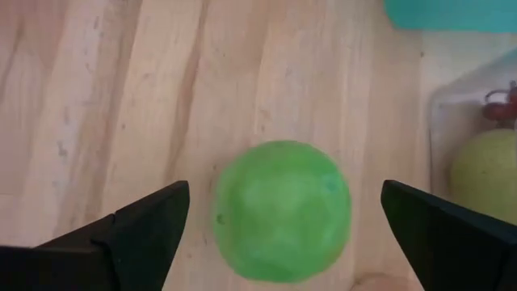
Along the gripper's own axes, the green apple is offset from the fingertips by 0.0 cm left, 1.2 cm down and 0.3 cm forward.
